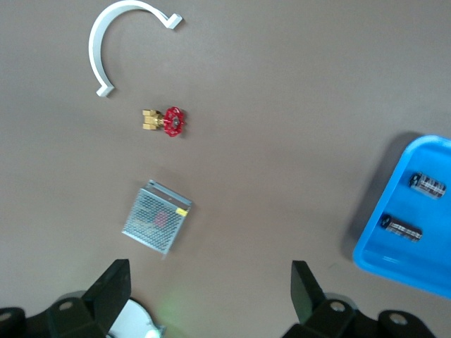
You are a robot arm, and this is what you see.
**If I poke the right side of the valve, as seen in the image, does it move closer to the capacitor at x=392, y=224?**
No

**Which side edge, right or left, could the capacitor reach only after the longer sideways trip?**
Left

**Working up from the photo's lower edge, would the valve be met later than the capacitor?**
Yes

